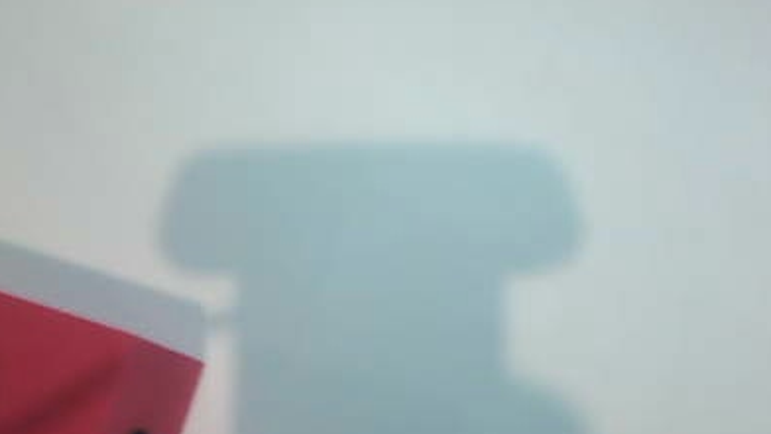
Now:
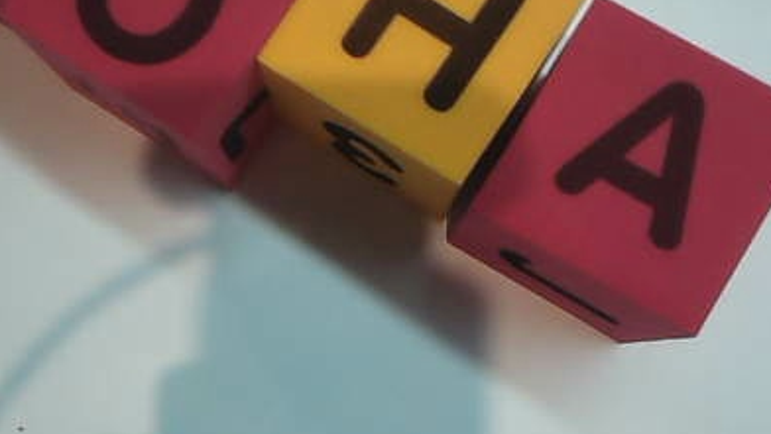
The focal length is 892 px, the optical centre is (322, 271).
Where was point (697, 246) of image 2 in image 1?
out of view
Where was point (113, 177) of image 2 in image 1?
out of view
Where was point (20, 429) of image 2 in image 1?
out of view
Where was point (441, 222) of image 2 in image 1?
out of view
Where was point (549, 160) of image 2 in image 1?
out of view
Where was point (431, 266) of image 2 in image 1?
out of view
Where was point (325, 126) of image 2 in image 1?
out of view
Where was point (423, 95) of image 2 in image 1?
out of view
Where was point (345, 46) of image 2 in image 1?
out of view
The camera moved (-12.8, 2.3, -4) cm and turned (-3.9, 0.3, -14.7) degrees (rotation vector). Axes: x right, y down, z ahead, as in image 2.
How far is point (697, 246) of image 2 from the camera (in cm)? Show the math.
Match in image 1: out of view, so can't triangulate
Depth by eye: about 17.4 cm
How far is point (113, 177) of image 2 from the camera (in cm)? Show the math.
Match in image 1: out of view, so can't triangulate
Depth by eye: about 23.2 cm
